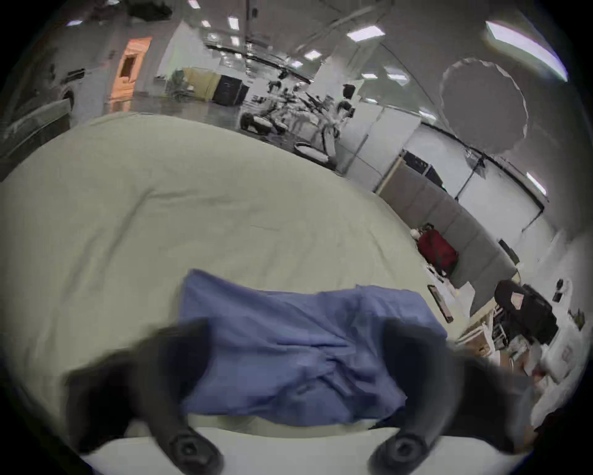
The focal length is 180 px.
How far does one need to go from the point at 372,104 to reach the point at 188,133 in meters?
3.92

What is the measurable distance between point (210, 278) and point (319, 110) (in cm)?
248.9

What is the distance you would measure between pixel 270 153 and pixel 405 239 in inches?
30.51

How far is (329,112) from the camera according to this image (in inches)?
80.69

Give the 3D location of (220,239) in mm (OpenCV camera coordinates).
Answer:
(-116, 2, 251)

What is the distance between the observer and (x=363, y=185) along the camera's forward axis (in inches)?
115.37

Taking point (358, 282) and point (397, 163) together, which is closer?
point (358, 282)

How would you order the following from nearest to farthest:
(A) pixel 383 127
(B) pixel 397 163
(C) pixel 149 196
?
(C) pixel 149 196, (B) pixel 397 163, (A) pixel 383 127

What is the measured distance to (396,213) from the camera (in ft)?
3.74

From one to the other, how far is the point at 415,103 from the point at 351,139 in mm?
6387

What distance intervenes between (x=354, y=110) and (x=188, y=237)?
281.7cm

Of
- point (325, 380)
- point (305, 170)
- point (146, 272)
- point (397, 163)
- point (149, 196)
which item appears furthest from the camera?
point (397, 163)

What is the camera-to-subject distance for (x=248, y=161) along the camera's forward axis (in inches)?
21.74

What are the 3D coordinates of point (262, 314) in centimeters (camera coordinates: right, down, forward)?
(-3.9, 8.8, 18.7)

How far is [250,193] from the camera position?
39.4 centimetres

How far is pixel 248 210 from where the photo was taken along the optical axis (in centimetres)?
33.9

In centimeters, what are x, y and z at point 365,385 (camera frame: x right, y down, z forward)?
(6.6, 14.3, 12.2)

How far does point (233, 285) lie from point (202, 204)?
180 mm

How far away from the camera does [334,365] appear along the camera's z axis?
13.3 cm

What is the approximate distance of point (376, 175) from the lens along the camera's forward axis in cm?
267.9

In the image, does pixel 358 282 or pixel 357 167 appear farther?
pixel 357 167

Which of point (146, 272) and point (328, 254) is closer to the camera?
point (146, 272)

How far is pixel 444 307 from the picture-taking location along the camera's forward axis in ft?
1.48
